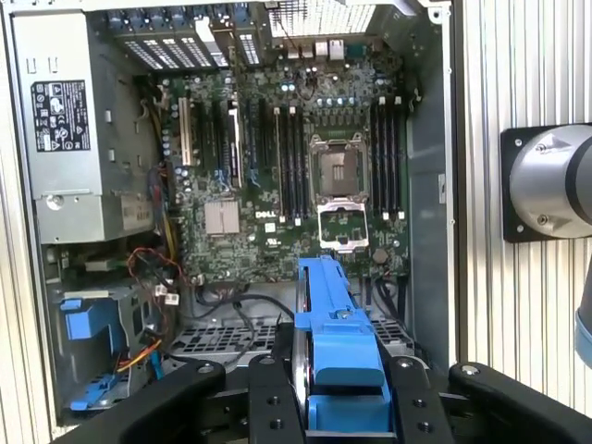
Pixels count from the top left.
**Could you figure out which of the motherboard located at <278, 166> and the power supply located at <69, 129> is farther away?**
motherboard

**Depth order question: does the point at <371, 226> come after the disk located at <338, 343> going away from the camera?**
yep

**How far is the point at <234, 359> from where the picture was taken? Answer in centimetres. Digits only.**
41.5

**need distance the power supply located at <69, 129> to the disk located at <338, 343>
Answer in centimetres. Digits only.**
34.4

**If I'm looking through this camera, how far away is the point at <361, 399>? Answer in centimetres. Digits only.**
9.3

